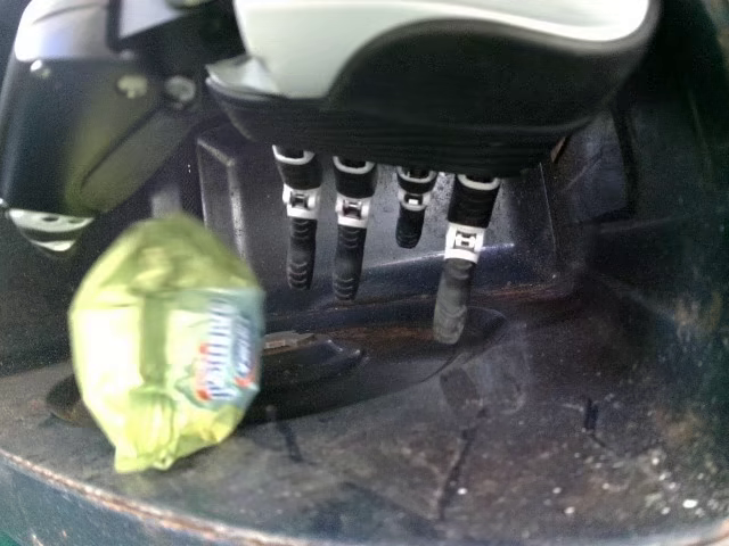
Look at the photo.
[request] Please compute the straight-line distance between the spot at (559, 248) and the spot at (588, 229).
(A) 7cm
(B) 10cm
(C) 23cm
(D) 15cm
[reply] (B) 10cm
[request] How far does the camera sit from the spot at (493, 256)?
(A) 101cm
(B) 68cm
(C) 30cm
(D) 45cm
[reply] (C) 30cm
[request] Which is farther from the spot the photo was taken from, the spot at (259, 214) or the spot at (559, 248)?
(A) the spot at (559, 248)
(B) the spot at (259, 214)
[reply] (B) the spot at (259, 214)
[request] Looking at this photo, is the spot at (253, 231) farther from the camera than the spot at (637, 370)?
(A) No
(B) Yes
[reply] (B) Yes
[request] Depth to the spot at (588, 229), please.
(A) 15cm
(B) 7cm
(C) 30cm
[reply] (A) 15cm
